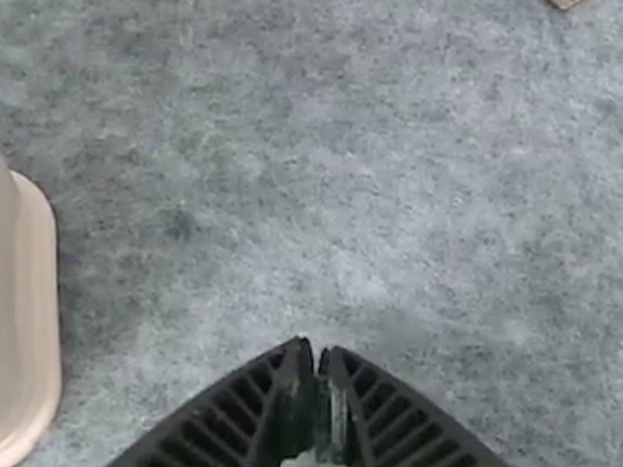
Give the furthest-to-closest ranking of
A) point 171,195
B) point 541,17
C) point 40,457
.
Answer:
1. point 541,17
2. point 171,195
3. point 40,457

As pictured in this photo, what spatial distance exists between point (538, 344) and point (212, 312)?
3.15 inches

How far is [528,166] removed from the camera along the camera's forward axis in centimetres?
20.1

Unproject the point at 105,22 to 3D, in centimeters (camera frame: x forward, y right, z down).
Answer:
(20.7, -5.6, -5.8)

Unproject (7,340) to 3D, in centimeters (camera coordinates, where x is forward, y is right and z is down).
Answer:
(15.1, -6.0, 2.1)

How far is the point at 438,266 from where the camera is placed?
0.187 m

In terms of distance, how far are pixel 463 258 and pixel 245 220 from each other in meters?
0.056

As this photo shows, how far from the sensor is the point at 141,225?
184 mm

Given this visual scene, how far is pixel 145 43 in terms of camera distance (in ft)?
0.673

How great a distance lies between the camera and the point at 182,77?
20.2cm

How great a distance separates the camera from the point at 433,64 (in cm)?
21.2

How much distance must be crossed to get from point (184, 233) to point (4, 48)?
0.071 metres

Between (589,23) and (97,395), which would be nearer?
(97,395)

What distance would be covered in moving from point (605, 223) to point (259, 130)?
96mm

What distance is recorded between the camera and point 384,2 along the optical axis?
0.219 metres

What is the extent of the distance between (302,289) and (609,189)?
0.090m

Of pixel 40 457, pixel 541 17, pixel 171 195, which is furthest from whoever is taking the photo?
pixel 541 17

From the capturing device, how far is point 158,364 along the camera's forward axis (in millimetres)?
171

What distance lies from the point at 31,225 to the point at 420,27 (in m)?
0.120

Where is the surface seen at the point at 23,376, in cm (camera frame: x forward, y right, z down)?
(16.6, -6.2, 3.1)

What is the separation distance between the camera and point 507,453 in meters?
0.170

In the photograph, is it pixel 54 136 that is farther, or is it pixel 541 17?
pixel 541 17

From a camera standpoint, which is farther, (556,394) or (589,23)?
(589,23)
